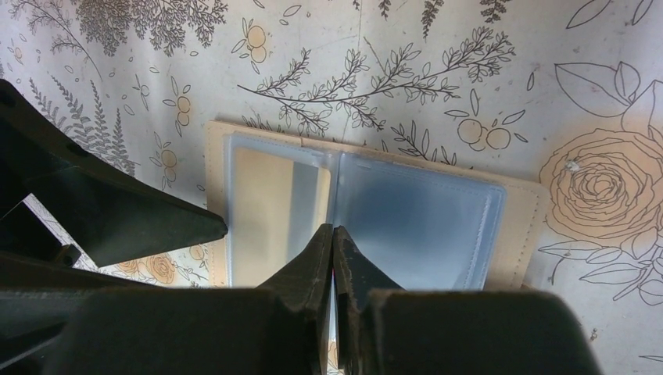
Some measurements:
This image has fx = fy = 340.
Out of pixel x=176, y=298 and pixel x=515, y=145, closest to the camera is pixel x=176, y=298.
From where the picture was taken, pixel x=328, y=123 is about 6.0 in away.
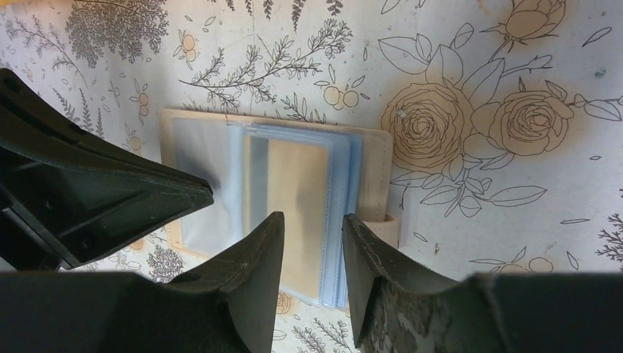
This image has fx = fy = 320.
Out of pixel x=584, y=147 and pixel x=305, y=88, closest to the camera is pixel x=584, y=147.
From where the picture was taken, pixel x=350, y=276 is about 4.6 in away.
